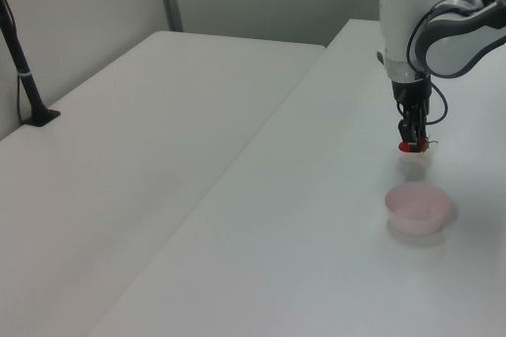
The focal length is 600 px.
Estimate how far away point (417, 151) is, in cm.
123.1
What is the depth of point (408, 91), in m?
1.124
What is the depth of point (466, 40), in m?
0.929
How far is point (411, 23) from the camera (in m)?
1.024
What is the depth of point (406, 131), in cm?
115.7
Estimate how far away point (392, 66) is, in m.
1.095
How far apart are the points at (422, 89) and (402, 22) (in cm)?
15.0
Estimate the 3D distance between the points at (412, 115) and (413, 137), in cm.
4.3
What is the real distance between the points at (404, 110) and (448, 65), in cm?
21.1
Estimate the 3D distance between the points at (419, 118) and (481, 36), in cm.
27.6
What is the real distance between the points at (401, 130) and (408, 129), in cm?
1.6
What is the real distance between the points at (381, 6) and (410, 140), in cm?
27.9
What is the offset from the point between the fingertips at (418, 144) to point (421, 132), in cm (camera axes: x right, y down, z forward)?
0.7, -2.5, 0.4
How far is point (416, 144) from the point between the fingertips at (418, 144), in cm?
4.1
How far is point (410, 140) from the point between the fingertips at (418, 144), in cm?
7.3
